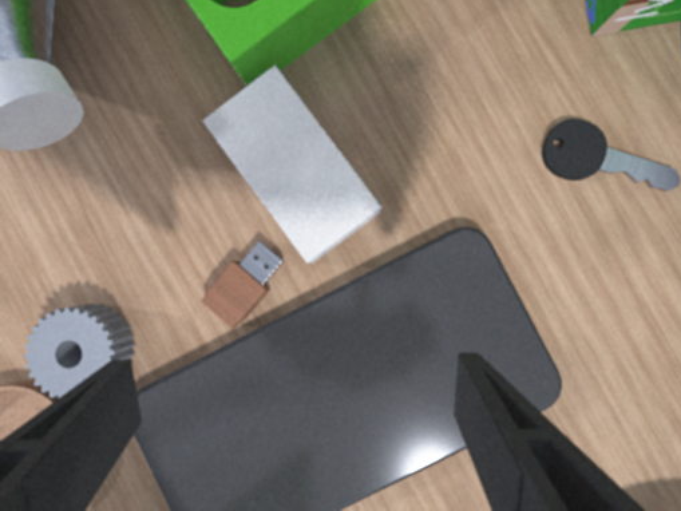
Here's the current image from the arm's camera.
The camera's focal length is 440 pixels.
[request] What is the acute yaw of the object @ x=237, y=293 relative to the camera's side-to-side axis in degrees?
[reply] around 50°
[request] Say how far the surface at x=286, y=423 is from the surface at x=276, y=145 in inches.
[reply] around 4 in
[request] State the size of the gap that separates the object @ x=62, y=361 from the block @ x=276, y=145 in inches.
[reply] around 3 in
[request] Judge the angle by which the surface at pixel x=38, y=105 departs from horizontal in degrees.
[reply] around 90°
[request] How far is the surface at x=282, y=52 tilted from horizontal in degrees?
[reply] around 90°
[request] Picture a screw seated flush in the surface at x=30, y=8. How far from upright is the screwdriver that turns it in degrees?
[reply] around 85°
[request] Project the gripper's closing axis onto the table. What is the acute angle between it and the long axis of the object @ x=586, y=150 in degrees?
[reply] around 20°
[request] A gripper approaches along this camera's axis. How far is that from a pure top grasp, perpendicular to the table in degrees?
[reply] around 3°
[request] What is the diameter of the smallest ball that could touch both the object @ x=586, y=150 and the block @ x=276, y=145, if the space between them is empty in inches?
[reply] around 3 in
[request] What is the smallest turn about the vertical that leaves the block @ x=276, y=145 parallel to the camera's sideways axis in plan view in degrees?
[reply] around 53°
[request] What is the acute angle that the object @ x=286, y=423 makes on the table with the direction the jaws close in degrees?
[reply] around 26°
